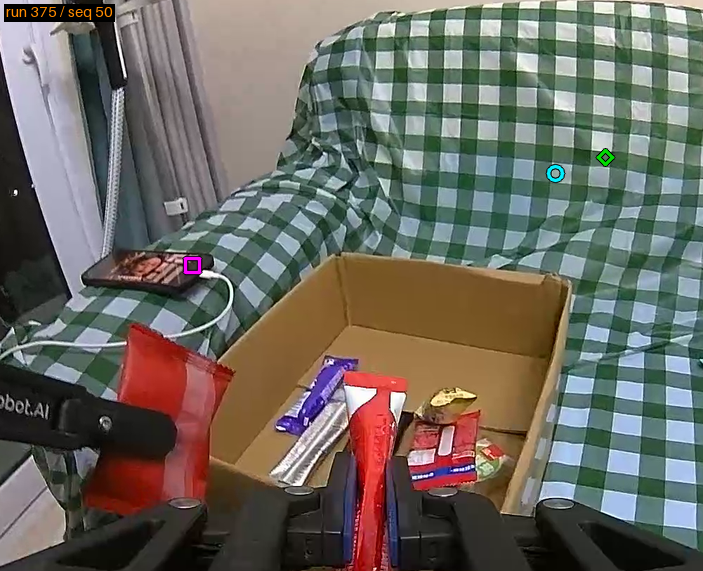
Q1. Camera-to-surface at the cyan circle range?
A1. 75.8 centimeters

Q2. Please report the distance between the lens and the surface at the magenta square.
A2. 57.7 centimeters

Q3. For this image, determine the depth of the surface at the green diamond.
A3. 71.5 centimeters

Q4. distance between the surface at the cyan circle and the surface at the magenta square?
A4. 54.5 centimeters

